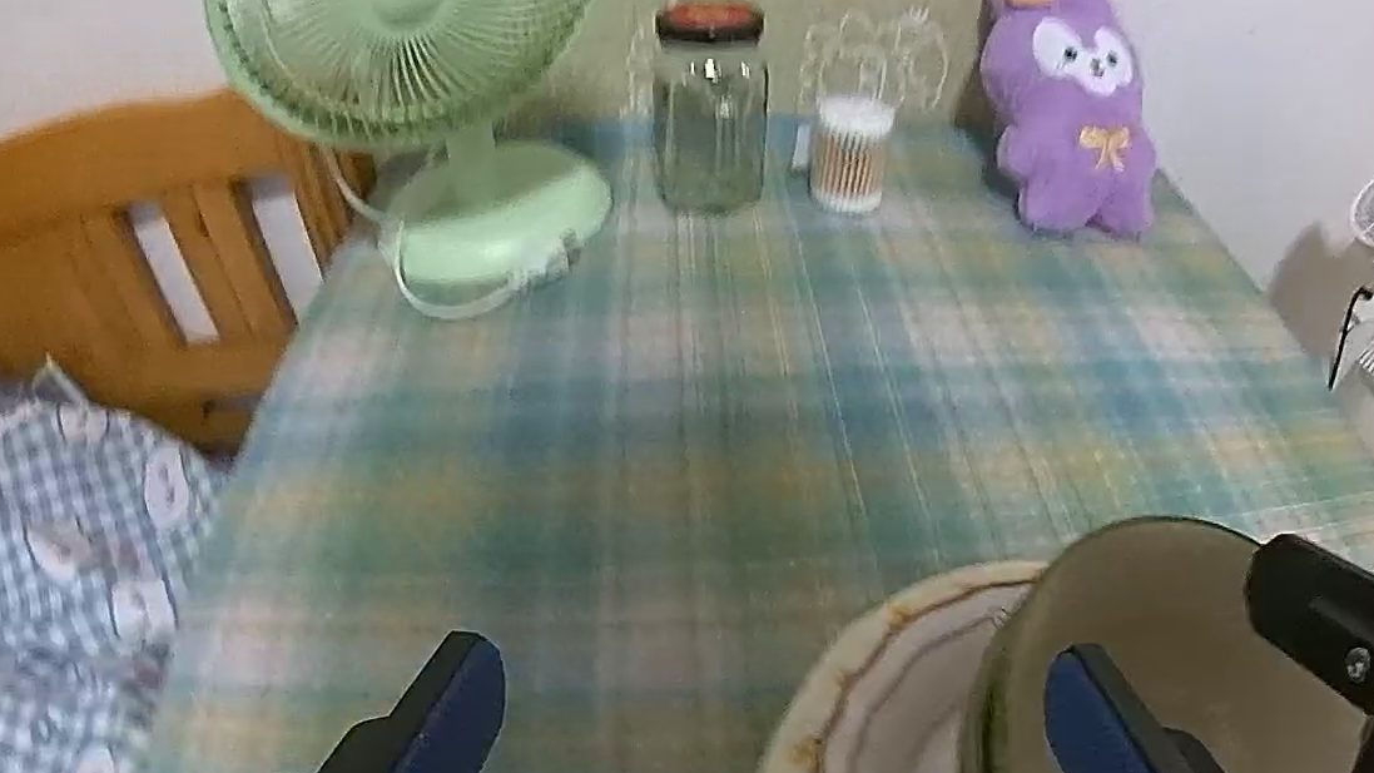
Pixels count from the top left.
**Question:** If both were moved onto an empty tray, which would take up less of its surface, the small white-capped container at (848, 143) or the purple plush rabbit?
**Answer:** the small white-capped container

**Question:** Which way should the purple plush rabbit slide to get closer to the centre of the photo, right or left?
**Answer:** left

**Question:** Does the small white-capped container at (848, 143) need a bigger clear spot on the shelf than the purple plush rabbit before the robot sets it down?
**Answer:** no

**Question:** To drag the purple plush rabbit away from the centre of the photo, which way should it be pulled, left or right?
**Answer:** right

